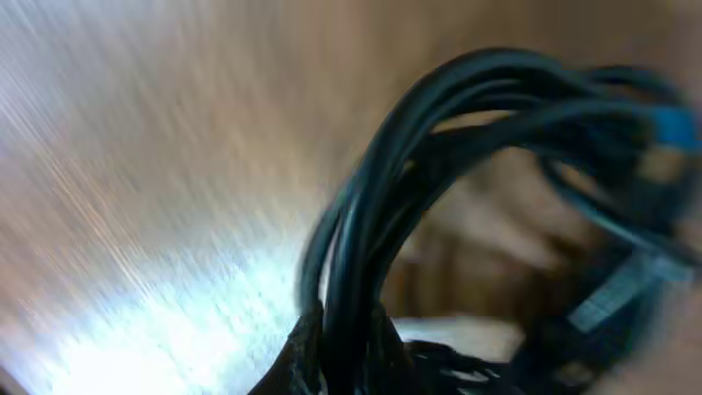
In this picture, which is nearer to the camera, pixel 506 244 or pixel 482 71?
pixel 482 71

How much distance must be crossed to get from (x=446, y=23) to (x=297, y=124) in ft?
0.206

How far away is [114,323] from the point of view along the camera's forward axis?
0.190 metres

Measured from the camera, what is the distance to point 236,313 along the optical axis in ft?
0.575

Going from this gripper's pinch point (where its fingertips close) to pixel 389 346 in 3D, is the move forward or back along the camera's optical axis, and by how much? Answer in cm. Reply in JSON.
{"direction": "back", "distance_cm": 2.9}

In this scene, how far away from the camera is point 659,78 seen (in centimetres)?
11.3

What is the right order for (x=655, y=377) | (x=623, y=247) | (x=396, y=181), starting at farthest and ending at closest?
(x=655, y=377) → (x=623, y=247) → (x=396, y=181)

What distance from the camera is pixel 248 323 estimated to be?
0.579 feet

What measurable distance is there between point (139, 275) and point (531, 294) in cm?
18.2

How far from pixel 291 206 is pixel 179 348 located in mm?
110

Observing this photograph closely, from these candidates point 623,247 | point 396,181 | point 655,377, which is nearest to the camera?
point 396,181

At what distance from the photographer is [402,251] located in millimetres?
149

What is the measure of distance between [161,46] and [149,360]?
0.547 feet

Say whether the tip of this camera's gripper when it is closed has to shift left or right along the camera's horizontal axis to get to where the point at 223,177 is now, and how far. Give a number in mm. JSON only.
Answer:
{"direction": "left", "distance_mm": 52}

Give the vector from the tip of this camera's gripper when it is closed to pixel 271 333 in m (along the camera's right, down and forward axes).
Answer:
(-0.038, 0.033, 0.082)

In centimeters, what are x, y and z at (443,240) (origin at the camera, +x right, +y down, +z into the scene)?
(3.9, 1.8, 14.5)

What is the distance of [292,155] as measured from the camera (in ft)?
0.463

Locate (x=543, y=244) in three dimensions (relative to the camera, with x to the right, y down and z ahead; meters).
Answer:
(0.077, 0.019, 0.139)

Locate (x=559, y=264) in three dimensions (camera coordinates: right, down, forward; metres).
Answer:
(0.084, 0.027, 0.140)

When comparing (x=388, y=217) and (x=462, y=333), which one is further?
(x=462, y=333)

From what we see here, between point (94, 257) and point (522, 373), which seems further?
point (94, 257)

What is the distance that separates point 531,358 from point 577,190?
70mm

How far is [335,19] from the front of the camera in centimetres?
12.1

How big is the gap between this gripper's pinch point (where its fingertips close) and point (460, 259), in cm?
7.0

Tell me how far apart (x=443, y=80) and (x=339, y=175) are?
63 mm

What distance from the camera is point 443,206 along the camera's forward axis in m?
0.139

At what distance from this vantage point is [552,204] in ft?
0.432
